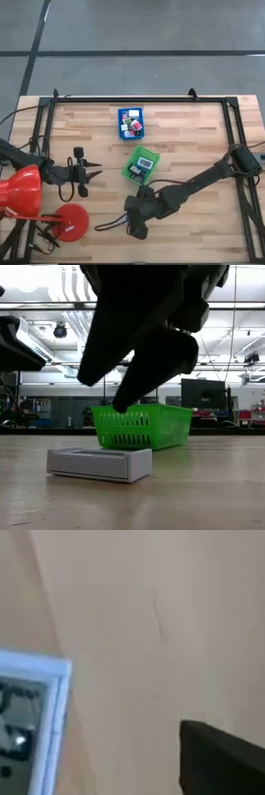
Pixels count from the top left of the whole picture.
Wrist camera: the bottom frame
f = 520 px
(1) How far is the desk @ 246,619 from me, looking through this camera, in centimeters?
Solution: I'd estimate 17.3 cm.
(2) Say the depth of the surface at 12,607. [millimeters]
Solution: Roughly 166 mm from the viewpoint.
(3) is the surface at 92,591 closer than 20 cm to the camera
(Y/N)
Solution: Y
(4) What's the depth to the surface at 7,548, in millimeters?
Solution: I'd estimate 168 mm.
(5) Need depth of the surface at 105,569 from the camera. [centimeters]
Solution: The surface at 105,569 sits about 17.0 cm away.
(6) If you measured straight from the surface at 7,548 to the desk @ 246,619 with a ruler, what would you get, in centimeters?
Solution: Best guess: 7.7 cm.
